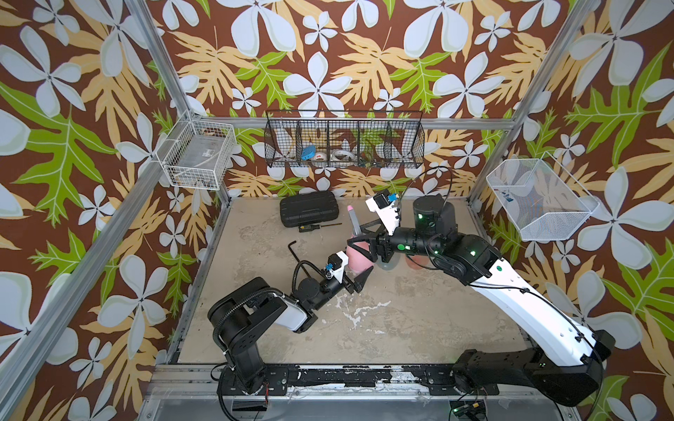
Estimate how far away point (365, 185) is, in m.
1.21
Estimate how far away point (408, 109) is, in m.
0.93
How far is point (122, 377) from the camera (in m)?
0.65
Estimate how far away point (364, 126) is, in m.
0.95
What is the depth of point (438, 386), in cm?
74.5
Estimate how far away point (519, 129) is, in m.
0.96
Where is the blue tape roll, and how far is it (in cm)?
(308, 153), 96.6 cm
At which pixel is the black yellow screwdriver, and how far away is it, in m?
(304, 228), 1.095 m
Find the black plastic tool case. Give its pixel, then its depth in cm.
(316, 206), 112.9 cm
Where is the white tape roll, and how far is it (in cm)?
(341, 156), 100.5 cm
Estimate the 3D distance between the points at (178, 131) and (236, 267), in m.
0.52
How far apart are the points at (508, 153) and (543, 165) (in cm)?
21.2
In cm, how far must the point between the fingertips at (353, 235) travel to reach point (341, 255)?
9.3
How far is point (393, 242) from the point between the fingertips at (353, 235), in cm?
11.1
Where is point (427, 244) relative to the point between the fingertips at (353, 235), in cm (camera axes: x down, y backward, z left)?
1.3, 11.3, -13.8
